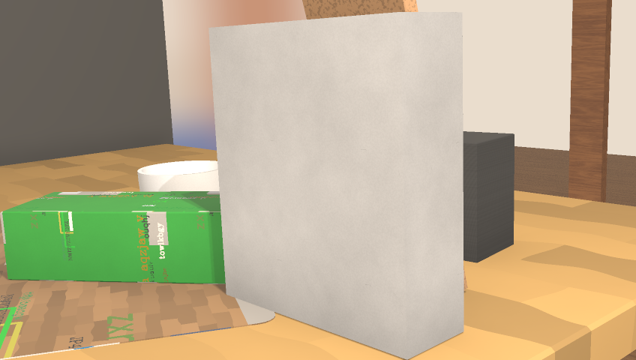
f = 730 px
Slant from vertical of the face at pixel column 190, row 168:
2°
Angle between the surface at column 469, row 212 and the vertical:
0°
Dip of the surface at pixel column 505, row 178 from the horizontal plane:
90°
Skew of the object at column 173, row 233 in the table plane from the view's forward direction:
79°
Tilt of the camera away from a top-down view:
80°
